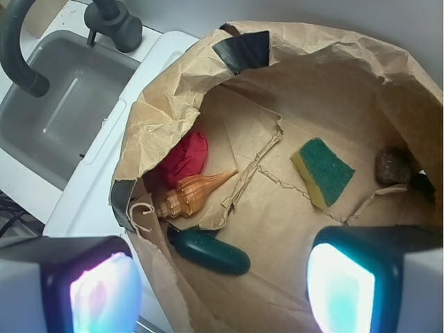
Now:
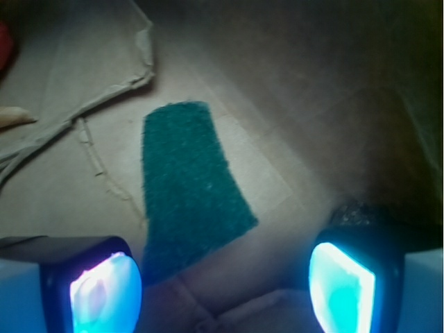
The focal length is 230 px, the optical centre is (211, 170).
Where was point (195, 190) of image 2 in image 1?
[330, 168]
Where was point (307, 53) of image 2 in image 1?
[341, 102]
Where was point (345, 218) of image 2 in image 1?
[382, 158]
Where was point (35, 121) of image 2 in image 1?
[238, 171]
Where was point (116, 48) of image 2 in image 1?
[258, 127]
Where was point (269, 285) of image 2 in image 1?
[364, 198]
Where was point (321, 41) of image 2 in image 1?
[346, 97]
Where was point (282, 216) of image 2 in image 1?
[356, 168]
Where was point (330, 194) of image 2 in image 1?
[371, 151]
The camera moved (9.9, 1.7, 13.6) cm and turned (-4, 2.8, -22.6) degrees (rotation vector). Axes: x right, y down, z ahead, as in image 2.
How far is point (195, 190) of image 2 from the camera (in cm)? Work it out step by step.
In image 1: (330, 168)
Lens distortion: small
Without the rotation = (330, 168) rotated by (4, -2.8, 22.6) degrees = (311, 195)
Shift in x = 311 − 195 = 116 px
Pixels from centre = 311 − 211 = 100 px
Depth = (focal length × move right − pixels from centre × move ahead) / shift = (230 × 9.9 − 100 × 13.6) / 116 = (2277 − 1360) / 116 = 917 / 116 = 7.9 cm
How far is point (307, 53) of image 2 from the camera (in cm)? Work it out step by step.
In image 1: (341, 102)
Lens distortion: too large to triangulate
Depth by eye ≈ 8.8 cm
